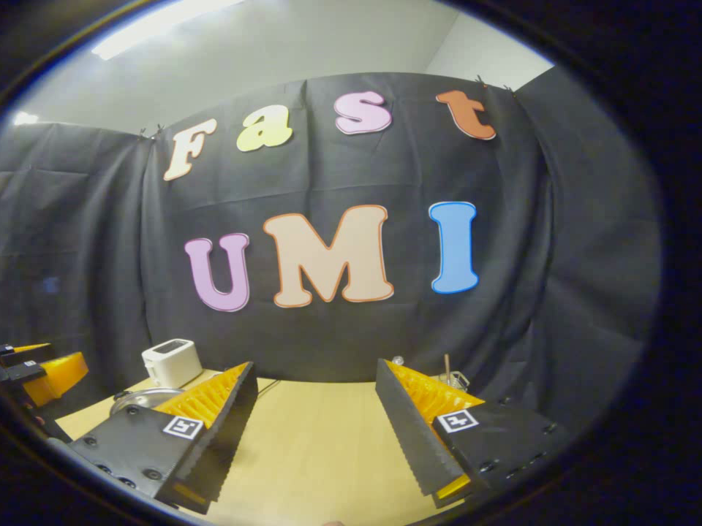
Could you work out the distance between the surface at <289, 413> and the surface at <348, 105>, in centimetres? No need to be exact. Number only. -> 114
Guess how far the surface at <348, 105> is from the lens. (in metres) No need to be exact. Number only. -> 0.66
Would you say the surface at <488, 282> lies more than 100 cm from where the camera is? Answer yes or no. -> No
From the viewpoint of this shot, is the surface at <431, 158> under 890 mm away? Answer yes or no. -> Yes
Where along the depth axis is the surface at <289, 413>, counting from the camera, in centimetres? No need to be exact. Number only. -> 53
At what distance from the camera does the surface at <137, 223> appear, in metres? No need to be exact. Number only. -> 0.71
